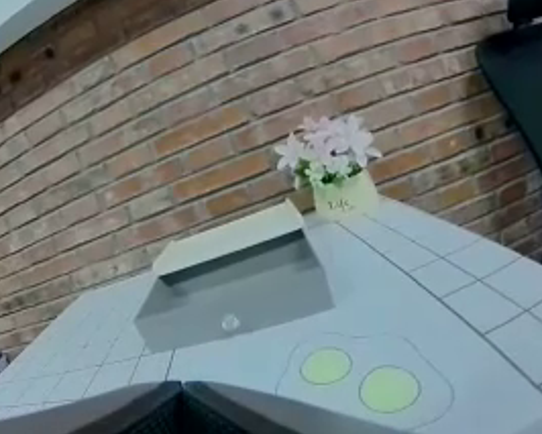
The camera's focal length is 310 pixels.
depth from camera for the spot at (72, 121)
63.0 centimetres
From where the camera stands, is the spot at (298, 369) or the spot at (15, 157) closer?
the spot at (298, 369)
Checking: how far is the spot at (298, 369) from the spot at (72, 121)?
72.7 centimetres
Can you tell how far the spot at (284, 249) is from the camera?
47.1 centimetres
Which object lies further away from the lens, the spot at (56, 166) or the spot at (276, 302)?
the spot at (56, 166)
